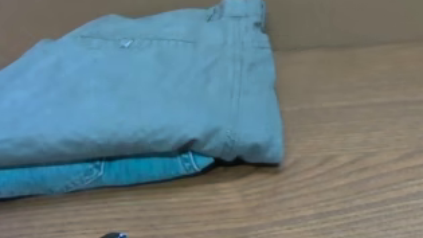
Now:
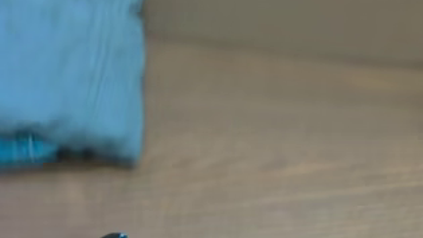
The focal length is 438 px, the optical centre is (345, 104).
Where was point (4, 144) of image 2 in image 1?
[171, 160]
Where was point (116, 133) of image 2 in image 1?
[259, 140]
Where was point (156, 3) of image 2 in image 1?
[277, 17]
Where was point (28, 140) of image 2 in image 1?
[189, 155]
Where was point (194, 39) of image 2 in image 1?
[316, 45]
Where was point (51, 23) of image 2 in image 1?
[193, 50]
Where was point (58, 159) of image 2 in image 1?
[216, 169]
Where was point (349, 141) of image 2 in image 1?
out of view
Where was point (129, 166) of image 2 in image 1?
[276, 169]
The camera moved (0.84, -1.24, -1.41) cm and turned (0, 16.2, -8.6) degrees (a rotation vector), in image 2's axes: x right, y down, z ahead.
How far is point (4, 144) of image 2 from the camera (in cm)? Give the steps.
Match in image 1: (171, 160)
Lens distortion: too large to triangulate
Depth by eye ≈ 31.8 cm
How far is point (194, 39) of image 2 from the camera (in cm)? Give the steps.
Match in image 1: (316, 45)
Lens distortion: small
Corrected for the turn = (316, 45) rotated by (0, -16.2, 8.6) degrees = (196, 28)
Disparity in y = 28 - 39 = -11 px
Pixels from centre = 28 - 104 = -76 px
Depth = (focal length · move down - pixels from centre · move ahead) / disparity = (438 · (-1.24) - (-76) · (-1.41)) / (-11) = (-543.12 - 107.16) / (-11) = -650.28 / (-11) = 59.1 cm
